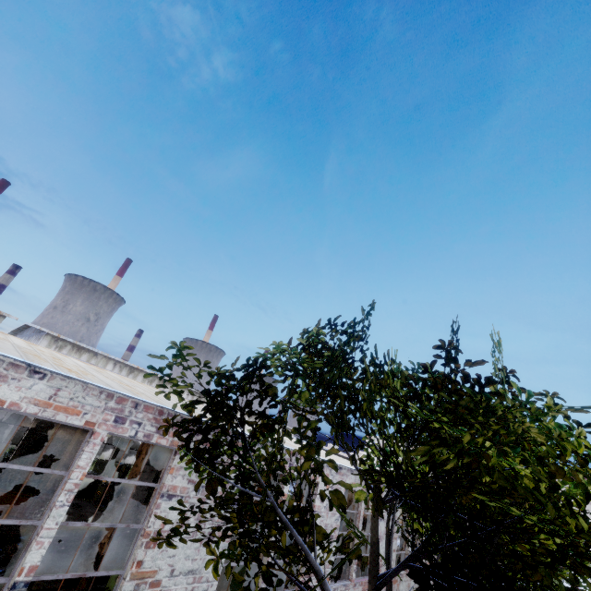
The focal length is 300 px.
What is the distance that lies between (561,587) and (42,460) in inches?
753

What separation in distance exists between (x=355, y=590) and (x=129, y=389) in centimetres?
1256

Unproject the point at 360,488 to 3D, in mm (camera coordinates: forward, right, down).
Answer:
(13156, 2898, 8572)

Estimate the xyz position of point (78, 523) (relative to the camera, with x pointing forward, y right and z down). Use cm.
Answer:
(557, -410, 429)

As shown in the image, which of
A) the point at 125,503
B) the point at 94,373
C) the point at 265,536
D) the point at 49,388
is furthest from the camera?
the point at 125,503

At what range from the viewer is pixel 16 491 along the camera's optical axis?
37.6 feet

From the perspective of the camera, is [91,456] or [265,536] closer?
[265,536]

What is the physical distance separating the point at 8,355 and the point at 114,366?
2448cm

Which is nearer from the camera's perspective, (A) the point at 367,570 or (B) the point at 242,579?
(B) the point at 242,579

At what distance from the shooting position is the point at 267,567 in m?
3.90

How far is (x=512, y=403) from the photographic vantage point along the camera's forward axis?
303 cm

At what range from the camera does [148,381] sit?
28.0m

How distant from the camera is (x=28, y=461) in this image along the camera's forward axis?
1393cm

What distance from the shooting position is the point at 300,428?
13.7 feet

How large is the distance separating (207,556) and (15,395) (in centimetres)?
589

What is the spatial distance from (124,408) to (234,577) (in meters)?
4.03

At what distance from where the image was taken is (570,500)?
3230 mm

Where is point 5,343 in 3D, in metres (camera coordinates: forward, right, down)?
(6.34, -6.23, 1.04)

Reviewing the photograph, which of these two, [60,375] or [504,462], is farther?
[60,375]

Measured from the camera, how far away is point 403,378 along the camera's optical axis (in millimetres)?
3902

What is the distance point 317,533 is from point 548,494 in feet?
11.4

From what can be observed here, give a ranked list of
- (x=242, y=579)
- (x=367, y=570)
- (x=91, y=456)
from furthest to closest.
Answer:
(x=367, y=570), (x=91, y=456), (x=242, y=579)

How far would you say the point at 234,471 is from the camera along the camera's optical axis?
219 inches
